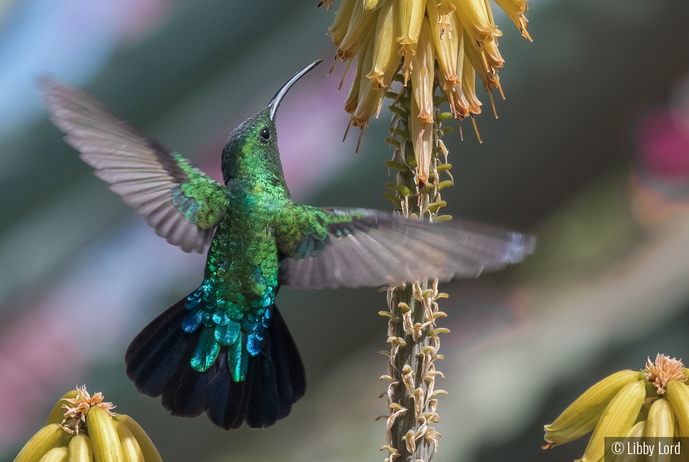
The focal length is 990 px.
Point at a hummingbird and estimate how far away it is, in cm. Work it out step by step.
Pixel: (253, 256)
Edge pixels: (53, 122), (518, 259)
Size in pixels = sqrt((518 - 53)**2 + (259 - 122)**2) = 485 px
True size ~ 11.8 cm
Depth = focal length * true size / size in pixels = 990 * 11.8 / 485 = 24.1 cm
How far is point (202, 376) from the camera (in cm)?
23.5
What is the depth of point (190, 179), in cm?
25.7
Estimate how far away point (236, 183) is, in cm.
25.5
